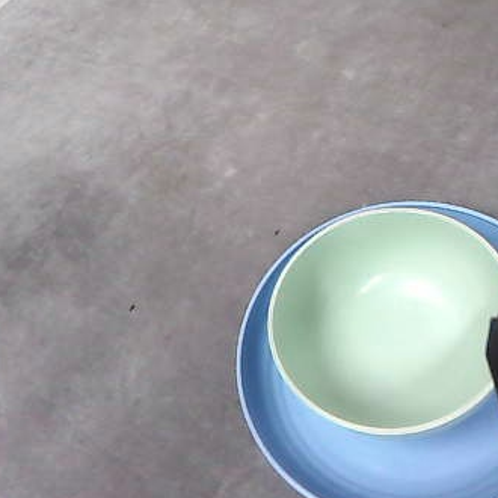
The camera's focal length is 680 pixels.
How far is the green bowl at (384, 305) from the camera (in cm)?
39.6
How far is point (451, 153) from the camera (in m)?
0.498
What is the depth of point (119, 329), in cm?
49.6
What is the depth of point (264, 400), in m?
0.415
